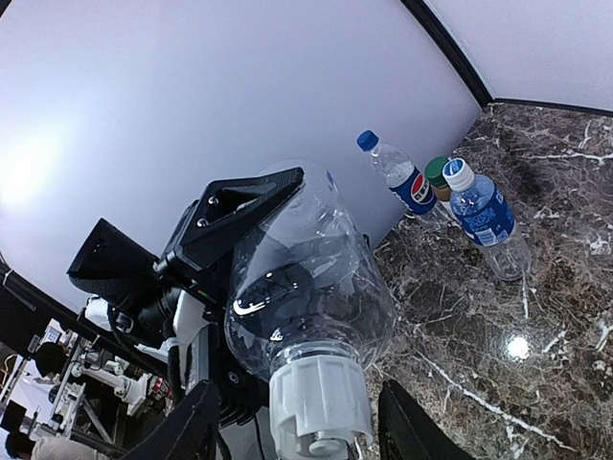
Which way would a fan aimed from the blue cap at pixel <367, 141> at the bottle at pixel <480, 206> push the air, left or right as seen by the camera?
a: left b: right
b
If the camera faces along -z, as in OpenGL, which would have the smaller z coordinate, the bottle at pixel <480, 206> or the blue cap at pixel <367, 141>?
a: the blue cap b: the bottle
a
Is the bottle at pixel <480, 206>'s pixel column index in the image lower than the blue cap at pixel <367, 141>'s?
a: no b: yes
a
Tapping the white cap at pixel <458, 174> on its right edge sends it which way, away from the centre or toward the centre of the image?
a: toward the centre b: away from the centre
a
